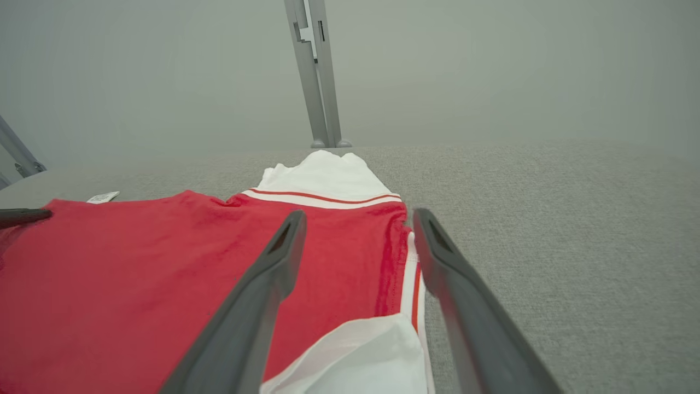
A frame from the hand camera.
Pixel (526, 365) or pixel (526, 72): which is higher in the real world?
The one that's higher is pixel (526, 365).
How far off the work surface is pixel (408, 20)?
Relative to the work surface, the height of pixel (408, 20) is 12.5 centimetres.
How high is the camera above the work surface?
The lens's height over the work surface is 16.8 centimetres.
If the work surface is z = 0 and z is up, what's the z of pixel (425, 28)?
Measured up from the work surface, pixel (425, 28) is at 10.9 centimetres.
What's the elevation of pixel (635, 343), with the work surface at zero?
Measured up from the work surface, pixel (635, 343) is at 0.0 centimetres.
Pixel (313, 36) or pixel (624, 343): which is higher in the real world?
Of pixel (313, 36) and pixel (624, 343), pixel (313, 36) is higher.
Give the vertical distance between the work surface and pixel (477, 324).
Measured up from the work surface, pixel (477, 324) is at 10.3 centimetres.
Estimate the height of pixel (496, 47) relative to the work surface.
Pixel (496, 47) is 6.7 centimetres above the work surface.
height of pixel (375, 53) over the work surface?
Relative to the work surface, the height of pixel (375, 53) is 7.1 centimetres.
